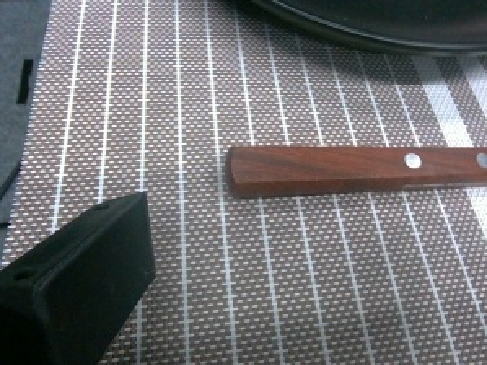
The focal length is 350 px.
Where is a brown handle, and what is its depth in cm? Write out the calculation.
Position in the image: (267, 170)
Opposite edges: (367, 147), (367, 189)
Size in pixels = 189 - 147 = 42 px
Actual size ≈ 1.5 cm
Depth = focal length × actual size / size in pixels = 350 × 1.5 / 42 = 12.5 cm
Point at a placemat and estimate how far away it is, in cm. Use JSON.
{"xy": [329, 292], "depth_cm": 10.8}
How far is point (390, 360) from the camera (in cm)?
10.1
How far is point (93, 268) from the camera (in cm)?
6.4
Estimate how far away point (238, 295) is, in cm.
10.5
